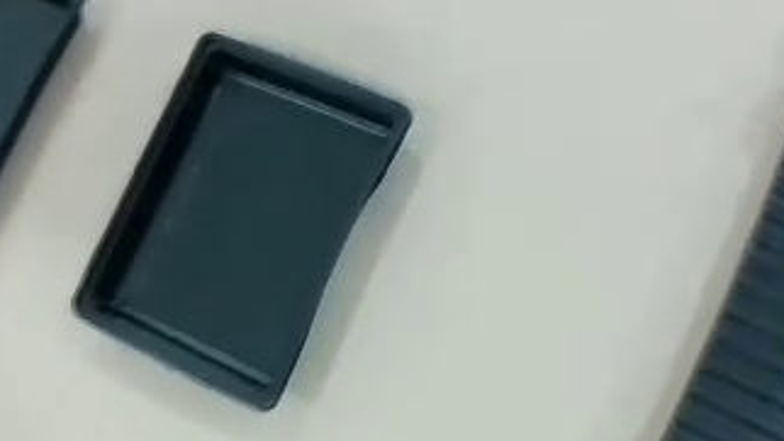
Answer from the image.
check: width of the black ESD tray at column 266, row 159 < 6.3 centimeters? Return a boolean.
false
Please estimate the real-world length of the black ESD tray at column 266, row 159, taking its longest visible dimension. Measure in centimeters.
18.6 centimeters
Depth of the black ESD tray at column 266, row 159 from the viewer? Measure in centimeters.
51.1 centimeters
